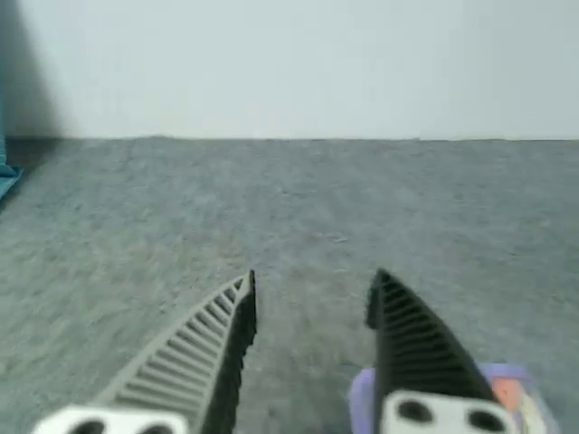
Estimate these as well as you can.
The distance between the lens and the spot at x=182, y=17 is 16.1 in.
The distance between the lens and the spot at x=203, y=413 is 2.9 in.
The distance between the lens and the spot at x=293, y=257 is 14.2 in.
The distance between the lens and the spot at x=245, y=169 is 18.0 in.
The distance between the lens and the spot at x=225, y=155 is 18.6 in.
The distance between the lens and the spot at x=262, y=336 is 11.7 in.
